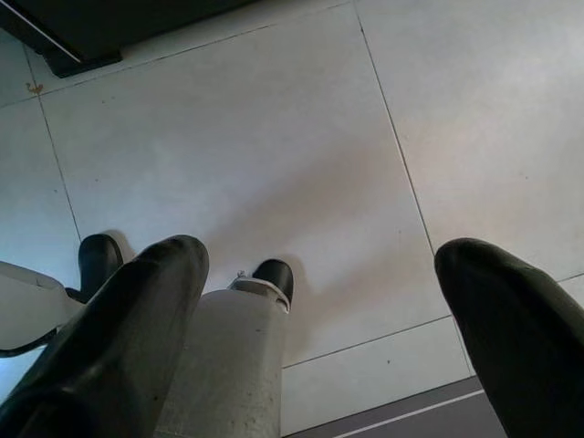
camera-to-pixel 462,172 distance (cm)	61.5
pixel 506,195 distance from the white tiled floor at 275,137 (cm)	39.8
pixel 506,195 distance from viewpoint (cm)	61.4
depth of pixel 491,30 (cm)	61.0
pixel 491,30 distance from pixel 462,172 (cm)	24.0
